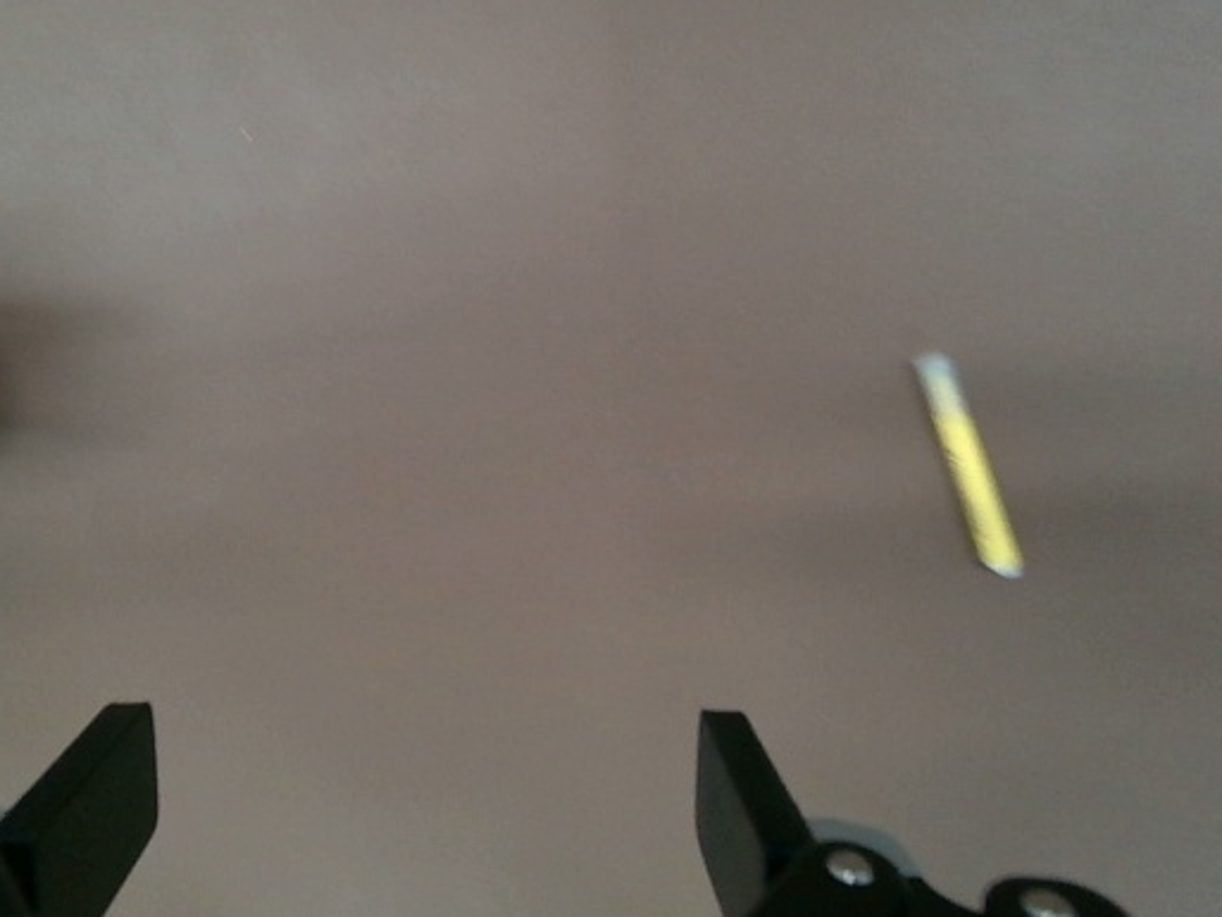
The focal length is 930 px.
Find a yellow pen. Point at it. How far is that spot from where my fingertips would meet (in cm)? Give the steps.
Where the fingertips would meet: pixel (436, 729), depth ~ 16.4 cm
Yellow pen: pixel (958, 439), depth ~ 52.2 cm
Ahead = object depth - fingertip depth = 52.2 - 16.4 = 35.8 cm
Right of the fingertips ~ 27.4 cm
Down from the fingertips ~ -3.4 cm
Straight-line distance = sqrt(ahead**2 + right**2 + down**2) = sqrt(35.8**2 + 27.4**2 + (-3.4)**2) = 45.2 cm
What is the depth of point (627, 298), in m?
0.536
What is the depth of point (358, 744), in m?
0.616
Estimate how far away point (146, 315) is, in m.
0.578
